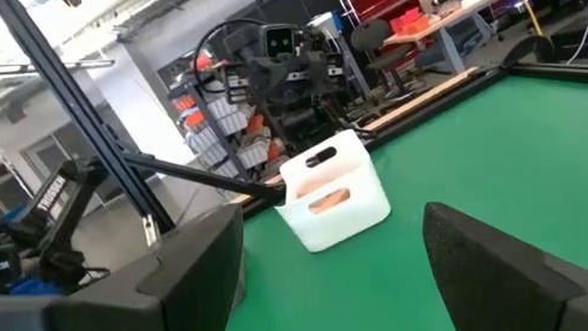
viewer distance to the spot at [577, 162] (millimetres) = 405
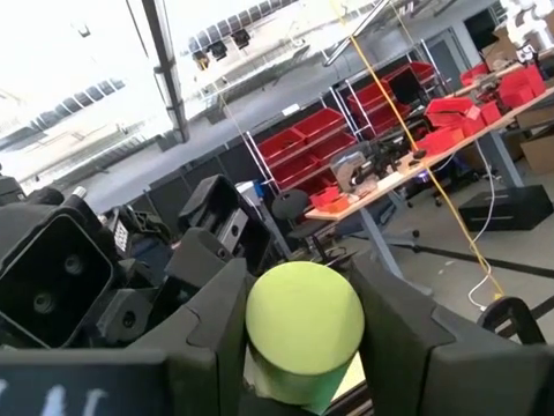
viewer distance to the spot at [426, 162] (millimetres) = 2386
